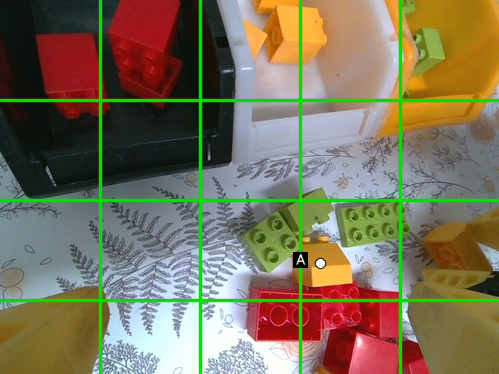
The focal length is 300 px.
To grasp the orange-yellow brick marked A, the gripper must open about 4.0 cm.
